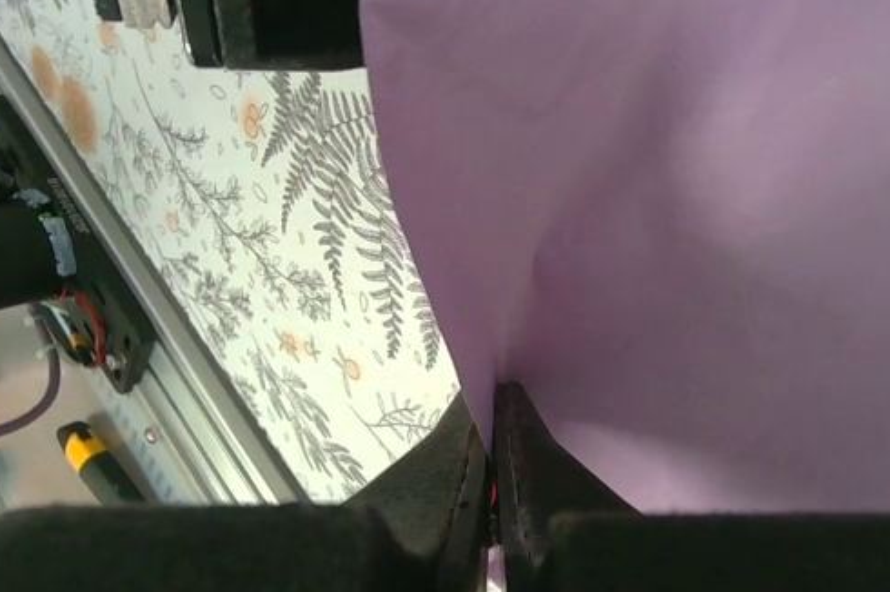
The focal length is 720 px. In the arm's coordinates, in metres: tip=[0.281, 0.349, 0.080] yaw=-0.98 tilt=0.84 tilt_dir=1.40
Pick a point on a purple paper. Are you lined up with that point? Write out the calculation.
Purple paper: at (729, 133)
Spot straight below the gripper: (598, 338)
Error right in the image ≈ 0.025 m
Error up in the image ≈ 0.052 m
Image right, in the arm's axes = (cos(yaw), sin(yaw)) = (cos(-0.98), sin(-0.98)) = (0.557, -0.830)
Image up, in the arm's axes = (-sin(yaw), cos(yaw)) = (0.830, 0.557)
Move = error right × image right + error up × image up = 0.025 × (0.557, -0.830) + 0.052 × (0.830, 0.557) = (0.057, 0.008) m
New position = tip + move = (0.281, 0.349) + (0.057, 0.008) = (0.338, 0.357) m
Length of the move = √(0.057² + 0.008²) = 0.058 m
Lined up (within 0.02 m)? 0.058 ≥ 0.02, so no
